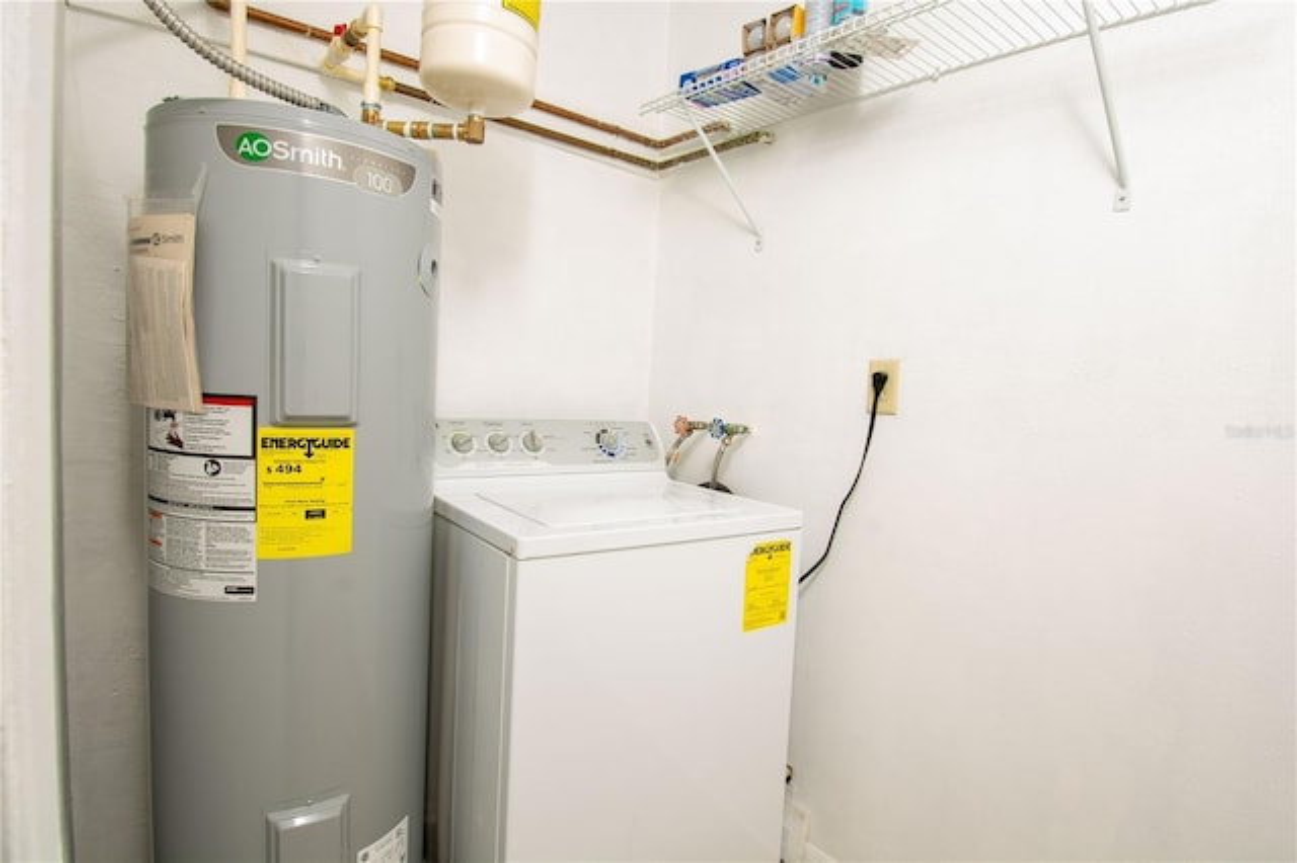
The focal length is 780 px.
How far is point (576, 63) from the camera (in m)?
2.173
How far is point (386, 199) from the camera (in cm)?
131.8
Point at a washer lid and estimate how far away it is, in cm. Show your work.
Pixel: (602, 515)
Edge pixels: (436, 511), (801, 519)
Size in pixels = sqrt((801 - 436)**2 + (519 - 511)**2) = 365 px
True size ~ 73.8 cm
Distance = focal length * true size / size in pixels = 780 * 73.8 / 365 = 157.7 cm
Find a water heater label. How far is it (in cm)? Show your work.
Pixel: (203, 501)
Edge pixels: (203, 598), (205, 394)
Size in pixels = sqrt((205 - 203)**2 + (598 - 394)**2) = 204 px
True size ~ 33.1 cm
Distance = focal length * true size / size in pixels = 780 * 33.1 / 204 = 126.6 cm
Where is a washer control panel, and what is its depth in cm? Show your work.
Pixel: (546, 446)
Edge pixels: (436, 446), (661, 448)
Size in pixels = sqrt((661 - 436)**2 + (448 - 446)**2) = 225 px
True size ~ 55.9 cm
Distance = focal length * true size / size in pixels = 780 * 55.9 / 225 = 193.8 cm
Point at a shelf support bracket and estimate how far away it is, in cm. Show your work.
Pixel: (726, 177)
Edge pixels: (685, 106), (760, 250)
Size in pixels = sqrt((760 - 685)**2 + (250 - 106)**2) = 162 px
True size ~ 41.4 cm
Distance = focal length * true size / size in pixels = 780 * 41.4 / 162 = 199.3 cm
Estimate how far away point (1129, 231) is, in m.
1.377
